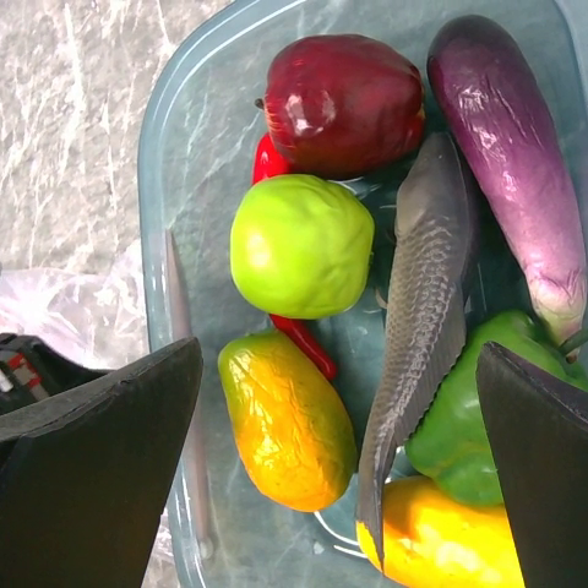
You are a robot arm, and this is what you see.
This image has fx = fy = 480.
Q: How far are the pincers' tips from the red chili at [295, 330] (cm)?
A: Around 15.9 cm to the red chili at [295, 330].
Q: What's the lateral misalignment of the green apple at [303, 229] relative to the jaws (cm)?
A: Roughly 1.9 cm left for the green apple at [303, 229].
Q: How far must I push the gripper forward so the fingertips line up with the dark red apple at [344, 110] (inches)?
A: About 5.3 in.
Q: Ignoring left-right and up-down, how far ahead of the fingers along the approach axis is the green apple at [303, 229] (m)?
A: 0.087 m from the fingertips.
